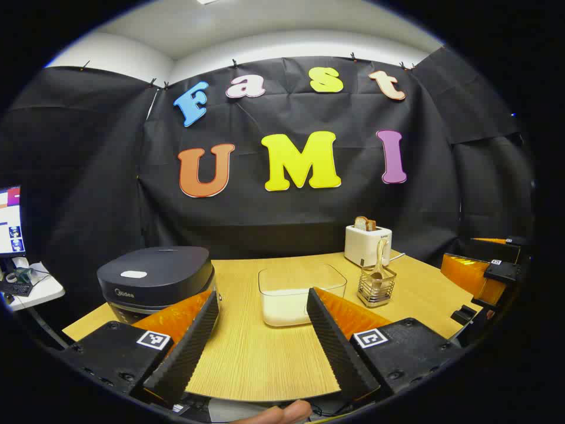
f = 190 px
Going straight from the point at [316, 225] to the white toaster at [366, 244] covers 27.0 centimetres.
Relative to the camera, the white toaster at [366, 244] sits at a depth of 58.6 centimetres.
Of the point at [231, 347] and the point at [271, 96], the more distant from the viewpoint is the point at [271, 96].
